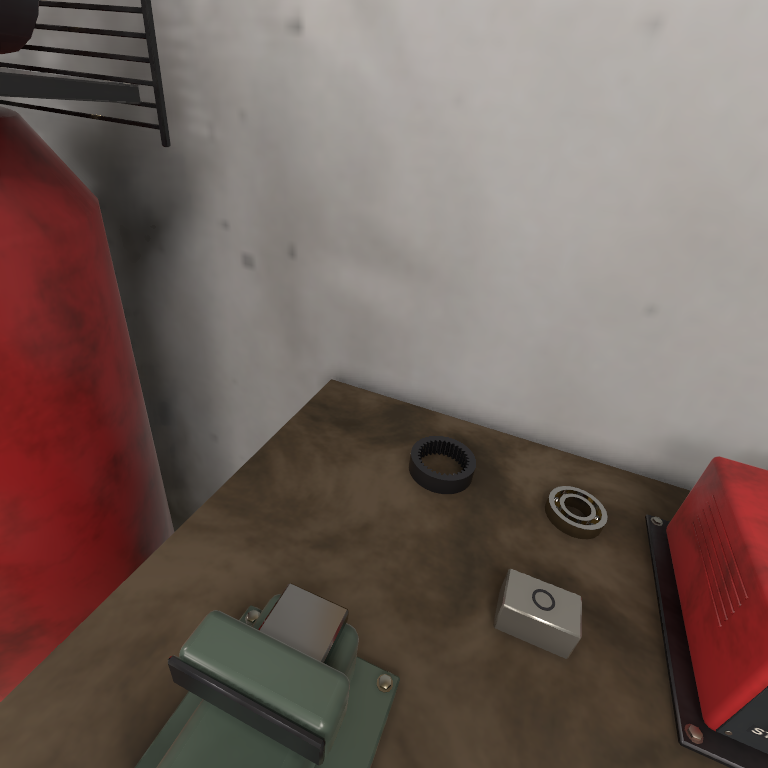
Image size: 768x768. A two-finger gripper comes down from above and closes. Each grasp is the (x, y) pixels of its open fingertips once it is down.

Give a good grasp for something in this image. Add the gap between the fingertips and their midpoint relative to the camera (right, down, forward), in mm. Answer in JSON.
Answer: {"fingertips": [[543, 498], [606, 531]], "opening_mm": 90, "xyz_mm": [272, 187, 633]}

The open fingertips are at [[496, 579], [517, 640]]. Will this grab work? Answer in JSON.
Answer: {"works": true}

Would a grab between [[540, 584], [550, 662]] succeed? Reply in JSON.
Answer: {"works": true}

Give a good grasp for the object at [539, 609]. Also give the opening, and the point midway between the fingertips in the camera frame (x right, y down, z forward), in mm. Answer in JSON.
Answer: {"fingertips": [[500, 572], [525, 651]], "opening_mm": 89, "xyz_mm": [142, 249, 489]}

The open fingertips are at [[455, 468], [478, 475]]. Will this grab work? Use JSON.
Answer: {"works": true}

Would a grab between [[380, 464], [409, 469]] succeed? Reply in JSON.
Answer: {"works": false, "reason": "finger_hits_object"}

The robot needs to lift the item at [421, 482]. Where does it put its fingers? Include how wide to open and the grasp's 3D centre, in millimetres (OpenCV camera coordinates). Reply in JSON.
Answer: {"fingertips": [[401, 457], [430, 462]], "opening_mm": 45, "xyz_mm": [50, 120, 693]}

